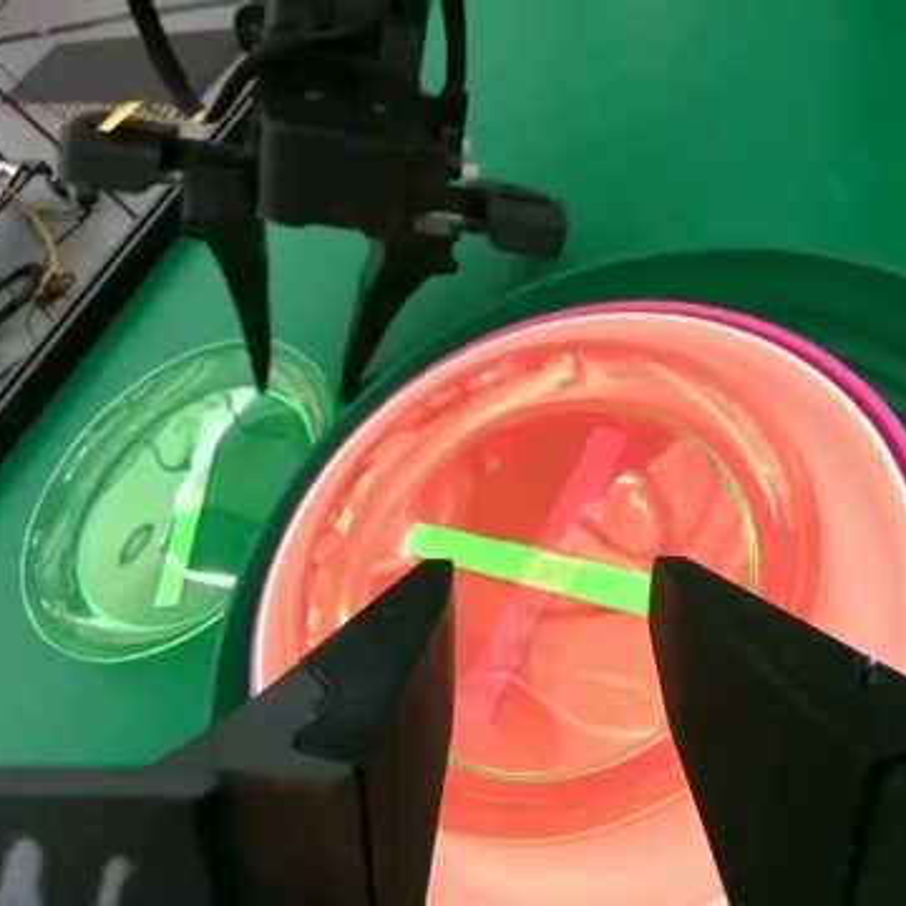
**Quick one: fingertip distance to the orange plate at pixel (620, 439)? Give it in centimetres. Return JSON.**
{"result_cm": 15}

